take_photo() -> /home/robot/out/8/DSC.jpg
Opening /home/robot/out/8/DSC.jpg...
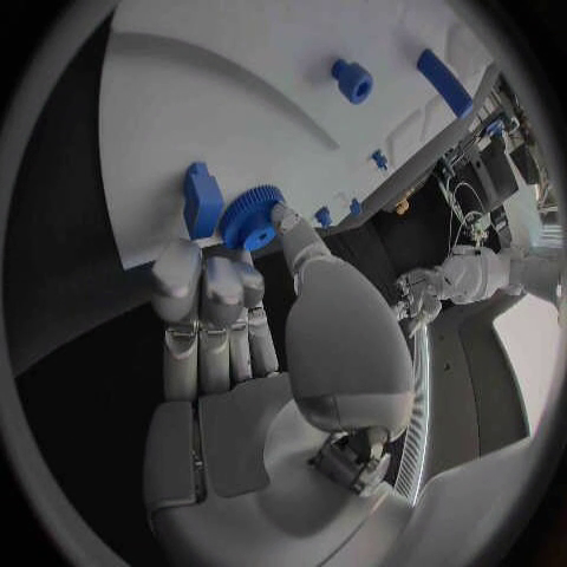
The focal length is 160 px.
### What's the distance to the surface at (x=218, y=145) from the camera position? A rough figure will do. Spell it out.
six centimetres

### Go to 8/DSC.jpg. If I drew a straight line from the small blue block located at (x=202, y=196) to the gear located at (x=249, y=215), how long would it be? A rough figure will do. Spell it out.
five centimetres

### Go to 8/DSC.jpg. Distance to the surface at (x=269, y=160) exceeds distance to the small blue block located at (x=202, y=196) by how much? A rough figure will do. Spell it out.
three centimetres

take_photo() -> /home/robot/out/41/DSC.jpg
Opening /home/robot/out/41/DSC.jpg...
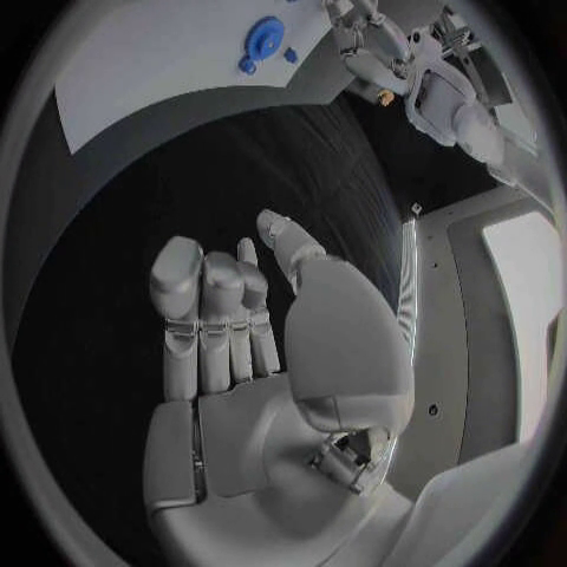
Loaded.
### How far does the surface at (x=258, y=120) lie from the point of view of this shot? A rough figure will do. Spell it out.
seventy-four centimetres

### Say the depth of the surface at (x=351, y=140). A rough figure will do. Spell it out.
one hundred forty-four centimetres

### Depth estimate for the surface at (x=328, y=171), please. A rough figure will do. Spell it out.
one hundred six centimetres

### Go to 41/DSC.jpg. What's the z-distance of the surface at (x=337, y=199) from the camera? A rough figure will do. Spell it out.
one hundred seven centimetres

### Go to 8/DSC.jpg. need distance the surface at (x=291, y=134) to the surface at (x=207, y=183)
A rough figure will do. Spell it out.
six centimetres

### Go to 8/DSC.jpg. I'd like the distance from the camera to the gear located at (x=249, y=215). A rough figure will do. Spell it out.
eleven centimetres

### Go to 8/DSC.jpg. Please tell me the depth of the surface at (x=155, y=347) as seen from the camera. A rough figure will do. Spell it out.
fifteen centimetres

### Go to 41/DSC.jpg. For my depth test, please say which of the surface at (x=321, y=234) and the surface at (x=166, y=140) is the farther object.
the surface at (x=321, y=234)

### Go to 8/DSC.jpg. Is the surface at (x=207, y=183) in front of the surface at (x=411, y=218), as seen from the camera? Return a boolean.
true

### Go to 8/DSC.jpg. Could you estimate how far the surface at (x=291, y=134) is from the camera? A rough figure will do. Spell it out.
eight centimetres

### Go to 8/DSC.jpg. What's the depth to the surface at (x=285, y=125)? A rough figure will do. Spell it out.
seven centimetres

